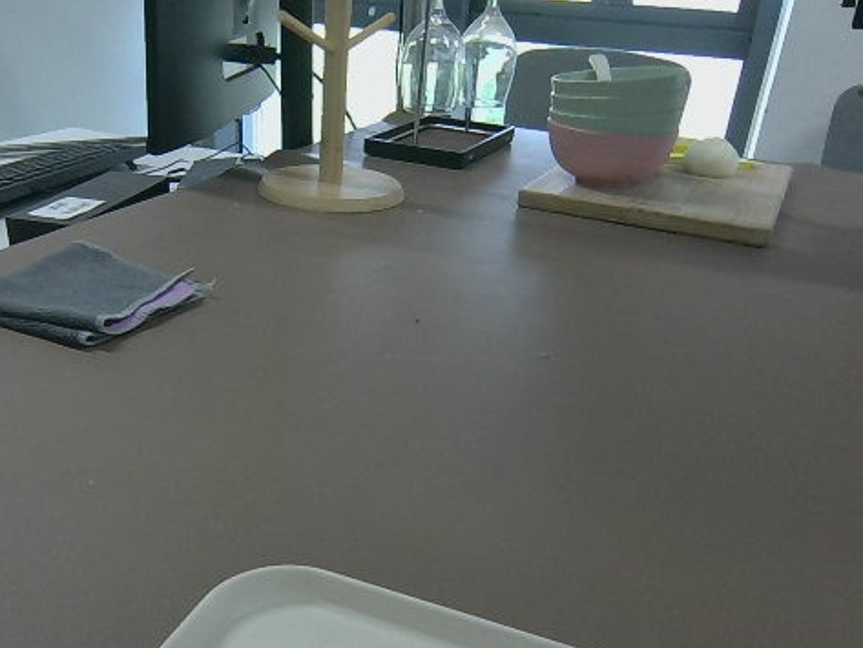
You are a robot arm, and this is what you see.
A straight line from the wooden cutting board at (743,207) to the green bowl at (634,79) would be 16.7 centimeters long.
